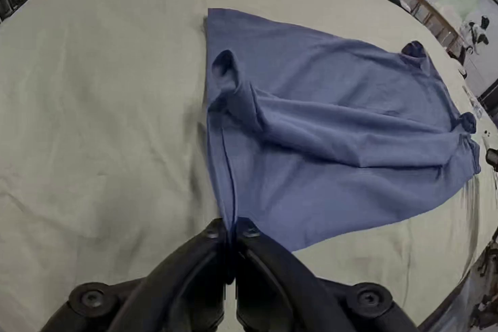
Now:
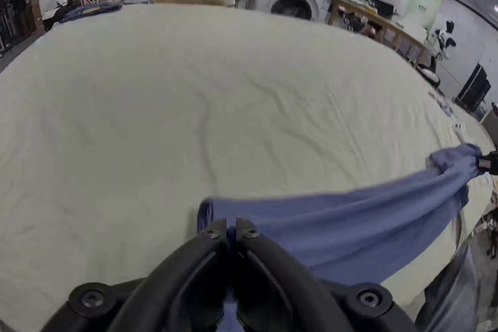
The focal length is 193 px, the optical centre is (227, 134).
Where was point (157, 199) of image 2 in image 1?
[126, 202]
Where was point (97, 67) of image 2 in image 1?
[82, 18]
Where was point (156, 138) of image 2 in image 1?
[133, 110]
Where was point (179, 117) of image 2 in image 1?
[169, 79]
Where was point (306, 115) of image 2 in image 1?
[344, 90]
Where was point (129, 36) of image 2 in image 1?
out of view
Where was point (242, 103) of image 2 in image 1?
[260, 64]
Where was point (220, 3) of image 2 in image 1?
out of view
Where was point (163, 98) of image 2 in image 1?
[151, 52]
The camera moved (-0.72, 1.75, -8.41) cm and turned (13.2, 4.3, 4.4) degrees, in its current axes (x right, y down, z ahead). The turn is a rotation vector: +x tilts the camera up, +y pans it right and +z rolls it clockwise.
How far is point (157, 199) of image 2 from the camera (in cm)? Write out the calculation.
Match in image 1: (126, 202)
Lens distortion: too large to triangulate
Depth by eye ≈ 19.5 cm
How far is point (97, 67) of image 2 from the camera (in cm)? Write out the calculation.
Match in image 1: (82, 18)
Lens distortion: too large to triangulate
Depth by eye ≈ 33.6 cm
